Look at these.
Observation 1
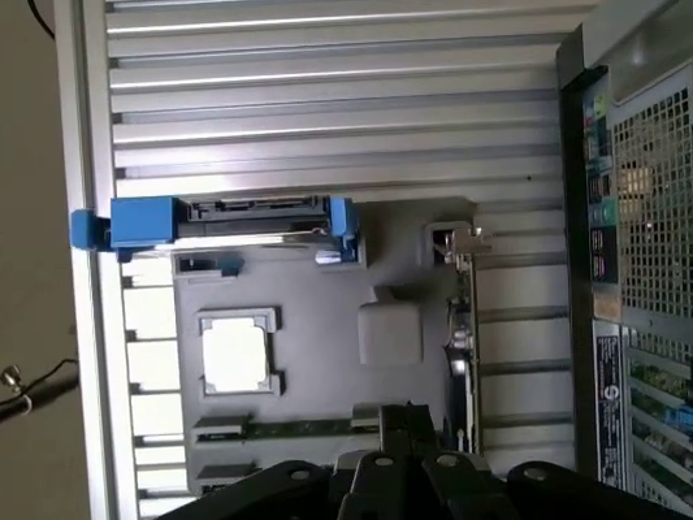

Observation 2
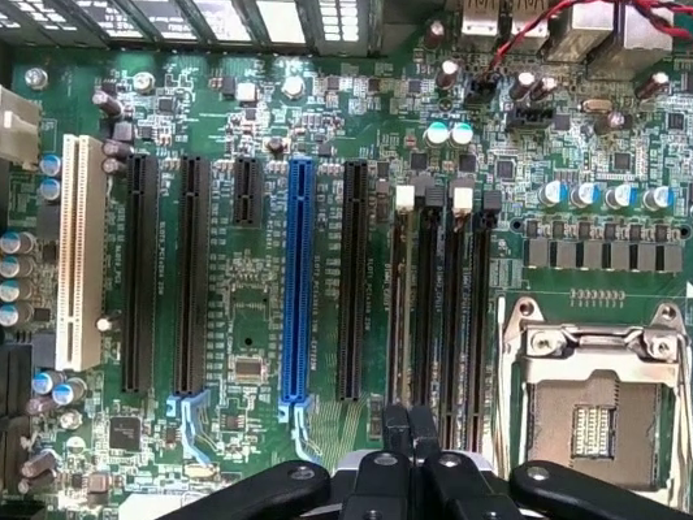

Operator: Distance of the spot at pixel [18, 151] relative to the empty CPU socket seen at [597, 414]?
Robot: The empty CPU socket seen at [597, 414] and the spot at pixel [18, 151] are 23.8 centimetres apart.
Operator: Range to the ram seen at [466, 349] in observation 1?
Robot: Looking through the camera, the ram seen at [466, 349] in observation 1 is about 29.2 centimetres away.
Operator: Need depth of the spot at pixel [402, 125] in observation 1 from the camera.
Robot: In camera coordinates, the spot at pixel [402, 125] in observation 1 has a depth of 37.1 centimetres.
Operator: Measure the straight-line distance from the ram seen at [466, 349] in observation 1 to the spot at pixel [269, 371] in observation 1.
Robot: Going straight from the ram seen at [466, 349] in observation 1 to the spot at pixel [269, 371] in observation 1 covers 14.5 centimetres.
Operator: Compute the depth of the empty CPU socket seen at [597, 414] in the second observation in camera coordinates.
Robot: The empty CPU socket seen at [597, 414] in the second observation appears at a camera distance of 19.1 centimetres.
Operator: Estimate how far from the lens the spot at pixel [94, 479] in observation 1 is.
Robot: The distance from the camera to the spot at pixel [94, 479] in observation 1 is 37.9 centimetres.
